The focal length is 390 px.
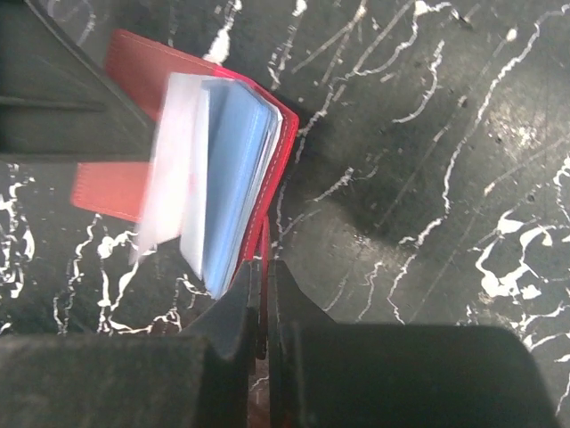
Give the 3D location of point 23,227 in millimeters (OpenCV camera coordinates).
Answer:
(-219, 12, 312)

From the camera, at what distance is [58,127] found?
0.524ft

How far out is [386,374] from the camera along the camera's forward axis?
0.031m

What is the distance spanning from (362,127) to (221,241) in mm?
93

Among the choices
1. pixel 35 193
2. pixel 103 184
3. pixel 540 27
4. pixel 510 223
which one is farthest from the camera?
pixel 35 193

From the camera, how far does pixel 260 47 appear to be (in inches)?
8.08

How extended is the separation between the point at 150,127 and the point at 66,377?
16.5 cm

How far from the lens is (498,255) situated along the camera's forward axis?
0.613 ft

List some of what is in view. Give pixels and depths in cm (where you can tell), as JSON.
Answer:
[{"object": "card holder", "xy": [136, 191]}, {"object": "credit cards", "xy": [231, 178], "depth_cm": 15.1}]

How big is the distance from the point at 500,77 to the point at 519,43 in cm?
1.4

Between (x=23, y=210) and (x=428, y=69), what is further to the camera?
(x=23, y=210)

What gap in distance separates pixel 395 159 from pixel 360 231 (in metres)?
0.042

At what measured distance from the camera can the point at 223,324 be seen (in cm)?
8.3

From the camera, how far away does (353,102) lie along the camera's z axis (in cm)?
19.5

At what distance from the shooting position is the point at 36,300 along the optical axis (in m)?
0.329

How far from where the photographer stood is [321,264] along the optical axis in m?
0.221

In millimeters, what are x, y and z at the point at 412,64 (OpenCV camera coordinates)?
(59, -69, 182)

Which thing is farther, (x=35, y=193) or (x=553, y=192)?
(x=35, y=193)
